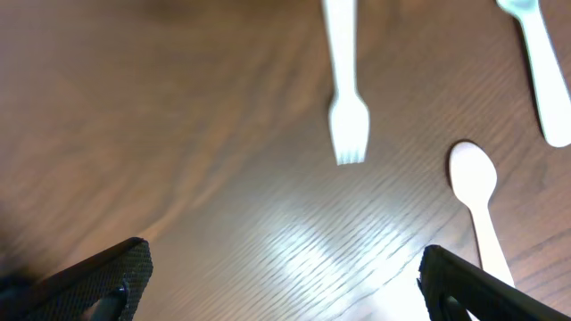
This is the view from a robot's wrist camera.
If this photo were flipped upside down, would the fork near [348, 110] appear above the spoon near [473, 169]?
A: no
B: yes
A
Facing the camera, which way do I nudge the spoon near [473, 169] so it gets nearer the fork near [348, 110], my right or left?
A: right
B: left
A
If the fork near [348, 110] and the spoon near [473, 169] swapped places, which one would move leftward in the picture, the spoon near [473, 169] or the fork near [348, 110]?
A: the spoon
B: the fork
A
With y growing downward, would a filter keeping objects whose y is greater than the y of the spoon near [473, 169] keep the fork near [348, 110]?
A: no
B: yes
A
